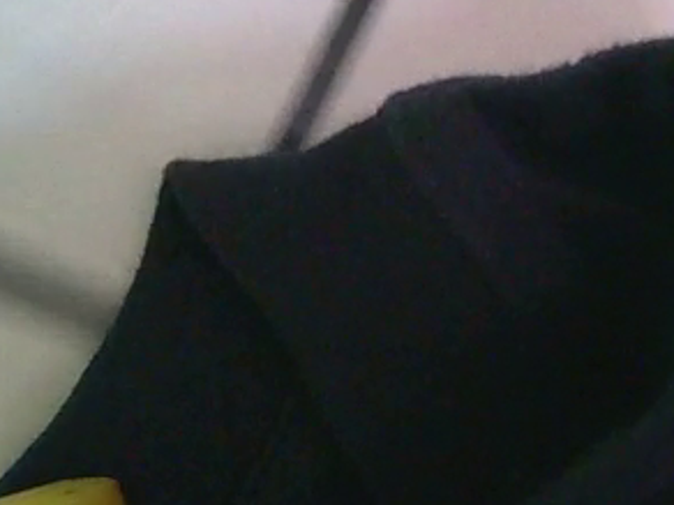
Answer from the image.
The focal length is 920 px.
- how far away is the spot at pixel <238, 187> from the camera in this shot
- From the look of it, the spot at pixel <238, 187> is 0.099 metres from the camera.
- How far from the camera would you say the spot at pixel <391, 427> is?
- From the lens, the spot at pixel <391, 427> is about 0.098 metres away.
- If I'm looking through this camera, how far away is the spot at pixel <532, 35>?
- From the viewpoint of this photo, the spot at pixel <532, 35> is 0.107 metres away.
- Say whether the spot at pixel <492, 457> is located less than 0.04 metres from the camera that shot this. True or false?
- false
- I'd like the distance from the camera to the spot at pixel <116, 210>.
- The distance from the camera to the spot at pixel <116, 210> is 0.100 metres.
- Find the depth of the spot at pixel <555, 185>.
- The picture puts the spot at pixel <555, 185> at a depth of 0.100 metres.
- How far into the scene is the spot at pixel <372, 33>, counting from the camera?
- The spot at pixel <372, 33> lies at roughly 0.103 metres from the camera.
